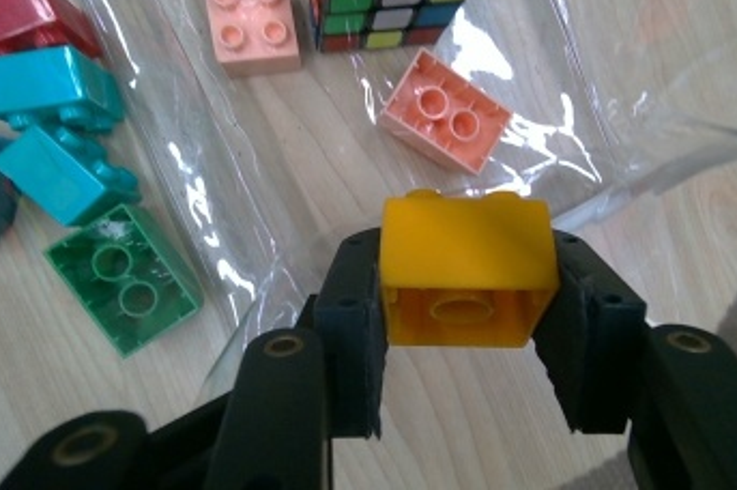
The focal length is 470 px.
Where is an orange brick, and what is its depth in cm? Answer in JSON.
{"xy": [248, 3], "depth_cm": 18.0}
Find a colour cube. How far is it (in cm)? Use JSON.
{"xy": [374, 11], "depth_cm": 17.3}
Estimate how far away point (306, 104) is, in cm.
20.4
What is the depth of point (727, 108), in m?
0.24
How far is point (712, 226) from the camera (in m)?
0.24
